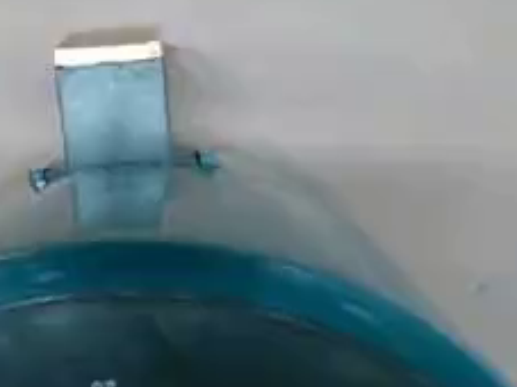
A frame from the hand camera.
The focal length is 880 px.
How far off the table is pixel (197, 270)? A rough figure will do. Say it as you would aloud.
twenty-six centimetres
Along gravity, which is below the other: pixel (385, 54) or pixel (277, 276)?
pixel (385, 54)
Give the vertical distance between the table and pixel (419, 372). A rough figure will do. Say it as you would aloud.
twenty-six centimetres
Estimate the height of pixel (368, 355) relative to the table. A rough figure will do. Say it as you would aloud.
twenty-six centimetres
